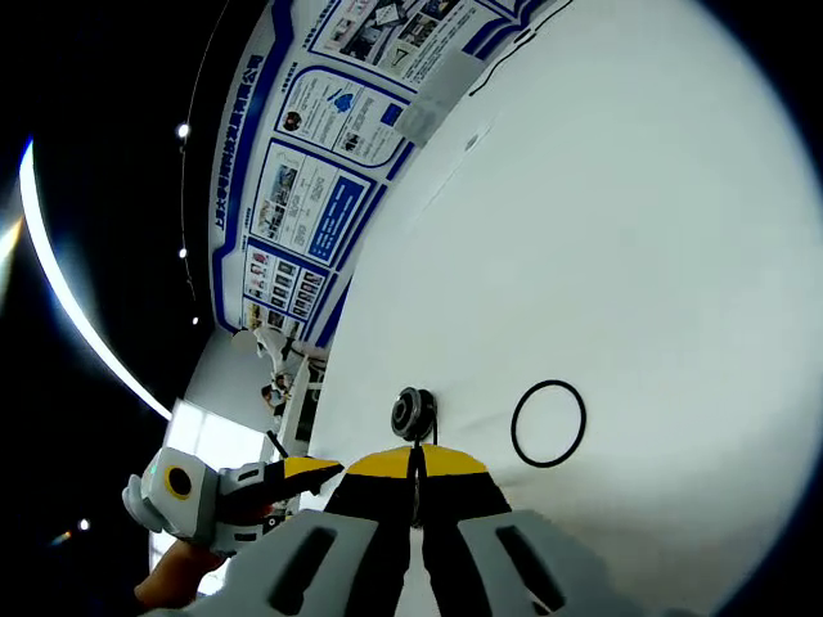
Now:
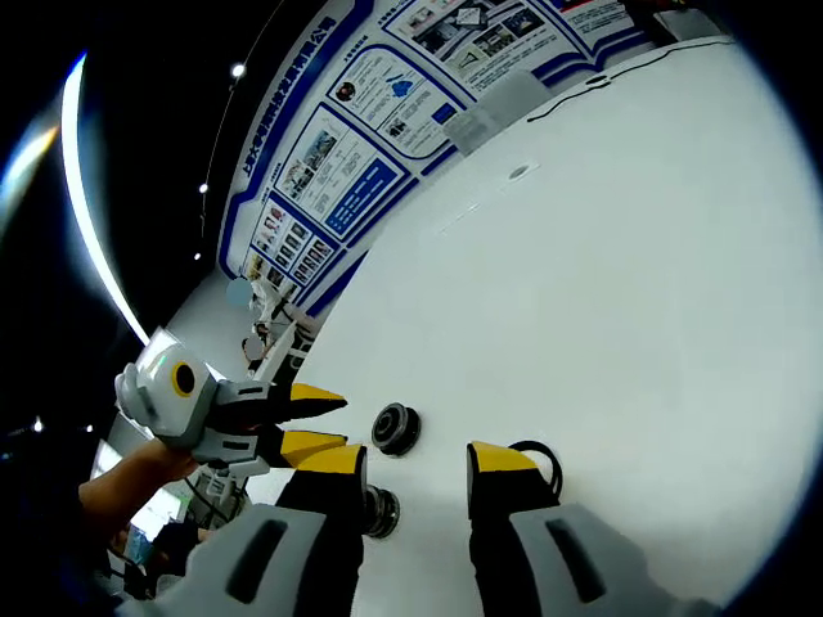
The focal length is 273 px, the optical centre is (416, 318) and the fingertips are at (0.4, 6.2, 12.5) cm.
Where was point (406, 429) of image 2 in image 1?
[421, 410]
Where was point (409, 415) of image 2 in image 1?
[422, 397]
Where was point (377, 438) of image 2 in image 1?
[397, 427]
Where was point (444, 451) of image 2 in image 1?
[464, 419]
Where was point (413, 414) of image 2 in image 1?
[426, 394]
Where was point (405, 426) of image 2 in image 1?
[420, 407]
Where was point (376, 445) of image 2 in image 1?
[397, 434]
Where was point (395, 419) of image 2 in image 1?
[409, 404]
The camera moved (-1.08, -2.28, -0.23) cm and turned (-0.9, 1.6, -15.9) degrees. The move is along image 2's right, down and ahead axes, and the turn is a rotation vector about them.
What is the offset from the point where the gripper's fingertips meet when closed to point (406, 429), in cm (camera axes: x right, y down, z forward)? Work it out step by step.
Same point in image 1: (421, 410)
Lens distortion: too large to triangulate
Depth ≈ 19.7 cm
Right of the camera ≈ -0.8 cm
Down from the camera ≈ 8.5 cm
From the fingertips = (right, down, depth) - fingertips = (-0.8, 8.5, 19.7) - (0.4, 6.2, 12.5) = (-1.2, 2.3, 7.2) cm
Between the fingers? no
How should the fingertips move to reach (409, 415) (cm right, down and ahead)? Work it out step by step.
Same point in image 1: (422, 397)
Lens distortion: too large to triangulate
Depth ≈ 20.5 cm
Right of the camera ≈ -0.6 cm
Down from the camera ≈ 7.7 cm
From the fingertips = (right, down, depth) - fingertips = (-0.6, 7.7, 20.5) - (0.4, 6.2, 12.5) = (-1.0, 1.5, 8.0) cm
Between the fingers? no
